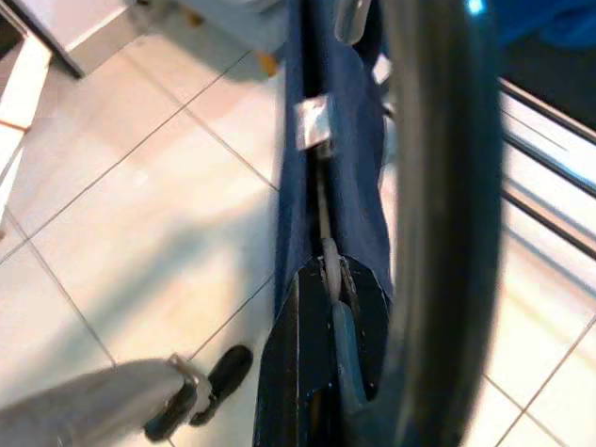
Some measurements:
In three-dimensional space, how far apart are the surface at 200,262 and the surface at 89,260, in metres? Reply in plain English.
Best guess: 0.276 meters.

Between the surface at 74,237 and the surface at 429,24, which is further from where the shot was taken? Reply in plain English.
The surface at 74,237, by depth.

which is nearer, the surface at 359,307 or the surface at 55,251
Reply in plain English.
Looks like the surface at 359,307.

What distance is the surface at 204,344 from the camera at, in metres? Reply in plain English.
Around 0.814 meters.

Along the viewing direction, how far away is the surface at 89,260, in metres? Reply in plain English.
It's about 0.916 meters away.

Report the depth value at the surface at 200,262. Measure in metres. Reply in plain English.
It's about 0.881 meters away.

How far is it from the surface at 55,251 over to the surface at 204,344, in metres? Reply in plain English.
Looks like 0.458 meters.

